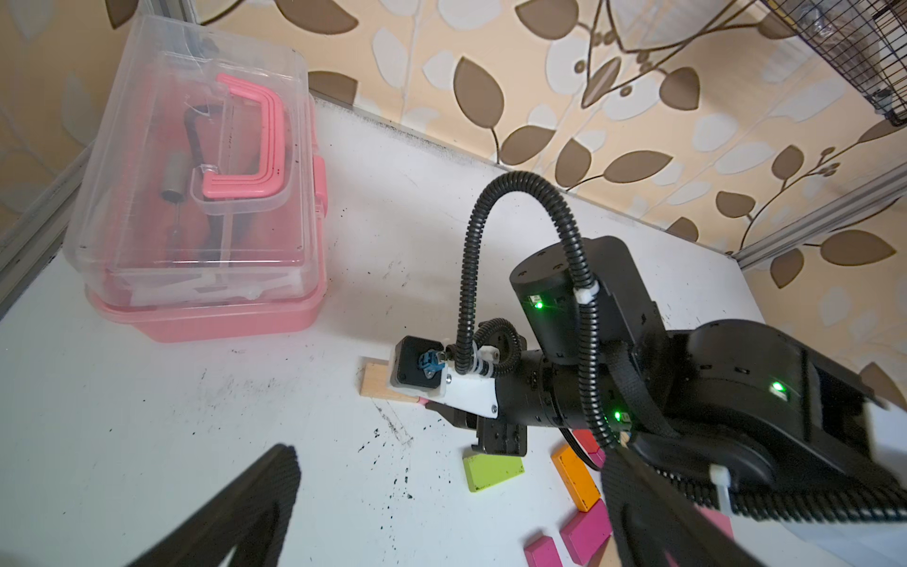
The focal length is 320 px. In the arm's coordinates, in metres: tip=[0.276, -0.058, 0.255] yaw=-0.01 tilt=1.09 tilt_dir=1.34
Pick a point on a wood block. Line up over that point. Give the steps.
Wood block: pixel (571, 469)
Where the gripper would land: (350, 490)
Error right in the image ≈ 0.238 m
Error up in the image ≈ 0.019 m
Image right, in the arm's axes = (cos(yaw), sin(yaw)) = (cos(-0.01), sin(-0.01)) = (1.000, -0.010)
Image up, in the arm's axes = (-sin(yaw), cos(yaw)) = (0.010, 1.000)
Move = error right × image right + error up × image up = 0.238 × (1.000, -0.010) + 0.019 × (0.010, 1.000) = (0.238, 0.017) m
Target = tip + move = (0.276, -0.058) + (0.238, 0.017) = (0.514, -0.041) m
Distance to move = √(0.238² + 0.017²) = 0.239 m
Lined up already (within 0.02 m)? 0.239 ≥ 0.02, so no
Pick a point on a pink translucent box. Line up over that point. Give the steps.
Pink translucent box: pixel (193, 251)
Where the gripper would land: (350, 490)
Error right in the image ≈ -0.142 m
Error up in the image ≈ 0.131 m
Image right, in the arm's axes = (cos(yaw), sin(yaw)) = (cos(-0.01), sin(-0.01)) = (1.000, -0.010)
Image up, in the arm's axes = (-sin(yaw), cos(yaw)) = (0.010, 1.000)
Move = error right × image right + error up × image up = -0.142 × (1.000, -0.010) + 0.131 × (0.010, 1.000) = (-0.141, 0.132) m
Target = tip + move = (0.276, -0.058) + (-0.141, 0.132) = (0.135, 0.074) m
Distance to move = √((-0.141)² + 0.132²) = 0.193 m
Lined up already (within 0.02 m)? 0.193 ≥ 0.02, so no
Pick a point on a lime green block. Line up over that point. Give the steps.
Lime green block: pixel (489, 469)
Where the gripper would land: (350, 490)
Error right in the image ≈ 0.134 m
Error up in the image ≈ 0.017 m
Image right, in the arm's axes = (cos(yaw), sin(yaw)) = (cos(-0.01), sin(-0.01)) = (1.000, -0.010)
Image up, in the arm's axes = (-sin(yaw), cos(yaw)) = (0.010, 1.000)
Move = error right × image right + error up × image up = 0.134 × (1.000, -0.010) + 0.017 × (0.010, 1.000) = (0.134, 0.016) m
Target = tip + move = (0.276, -0.058) + (0.134, 0.016) = (0.410, -0.042) m
Distance to move = √(0.134² + 0.016²) = 0.135 m
Lined up already (within 0.02 m)? 0.135 ≥ 0.02, so no
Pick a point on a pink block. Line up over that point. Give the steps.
Pink block: pixel (587, 530)
Where the gripper would land: (350, 490)
Error right in the image ≈ 0.245 m
Error up in the image ≈ -0.033 m
Image right, in the arm's axes = (cos(yaw), sin(yaw)) = (cos(-0.01), sin(-0.01)) = (1.000, -0.010)
Image up, in the arm's axes = (-sin(yaw), cos(yaw)) = (0.010, 1.000)
Move = error right × image right + error up × image up = 0.245 × (1.000, -0.010) + (-0.033) × (0.010, 1.000) = (0.245, -0.035) m
Target = tip + move = (0.276, -0.058) + (0.245, -0.035) = (0.521, -0.093) m
Distance to move = √(0.245² + (-0.035)²) = 0.247 m
Lined up already (within 0.02 m)? 0.247 ≥ 0.02, so no
